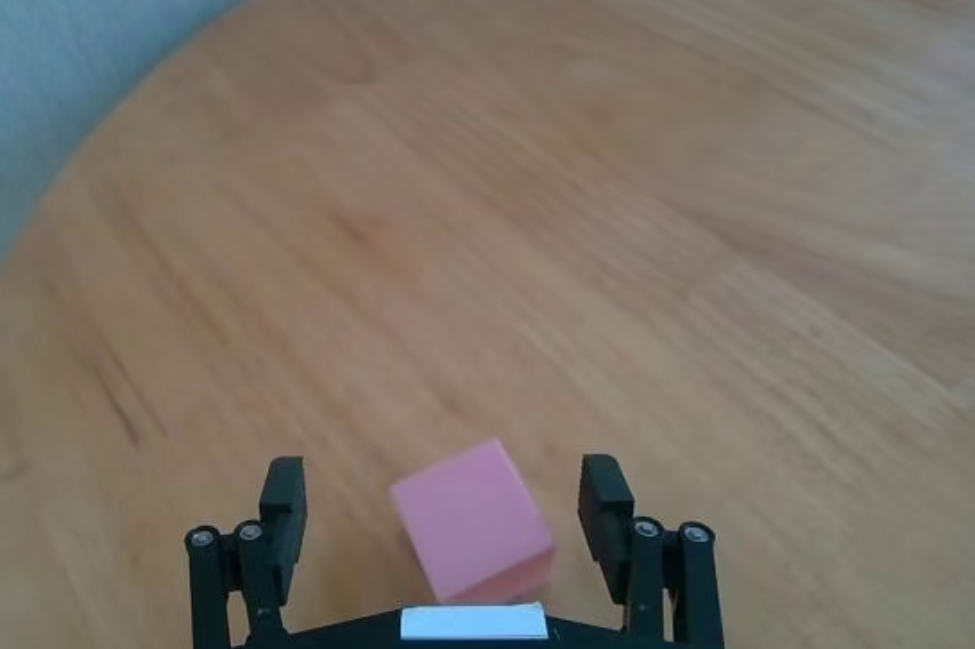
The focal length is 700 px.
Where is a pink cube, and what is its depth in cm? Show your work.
Position in the image: (474, 519)
Opposite edges: (445, 461), (499, 578)
Apparent span = sqrt((499 - 445)^2 + (578 - 461)^2) = 129 px
Actual span: about 3.0 cm
Depth = focal length * actual span / apparent span = 700 * 3.0 / 129 = 16.3 cm
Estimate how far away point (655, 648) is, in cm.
10.8
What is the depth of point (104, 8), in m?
0.37
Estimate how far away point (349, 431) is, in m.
0.22
